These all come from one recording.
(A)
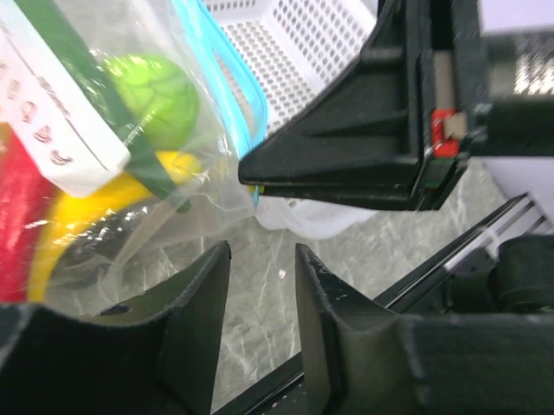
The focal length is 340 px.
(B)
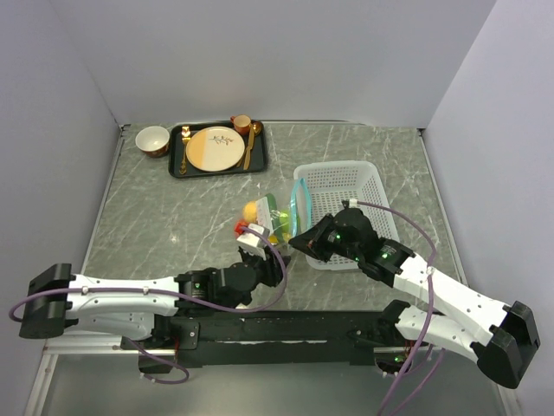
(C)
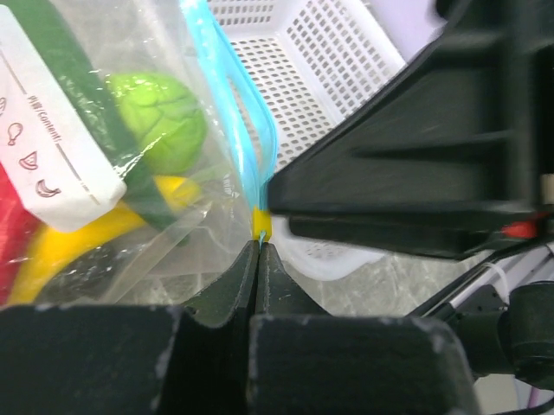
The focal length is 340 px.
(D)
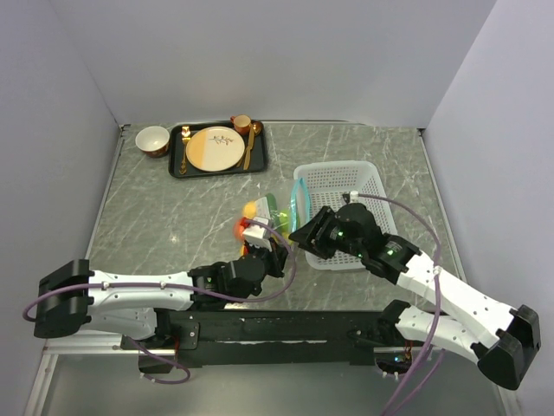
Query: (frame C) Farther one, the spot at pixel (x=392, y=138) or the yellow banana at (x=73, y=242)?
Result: The yellow banana at (x=73, y=242)
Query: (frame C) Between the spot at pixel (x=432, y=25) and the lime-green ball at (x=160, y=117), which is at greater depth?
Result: The spot at pixel (x=432, y=25)
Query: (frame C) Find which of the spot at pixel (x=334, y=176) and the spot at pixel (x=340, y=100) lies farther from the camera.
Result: The spot at pixel (x=340, y=100)
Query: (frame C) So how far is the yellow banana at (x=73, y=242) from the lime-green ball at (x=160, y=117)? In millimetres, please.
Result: 87 millimetres
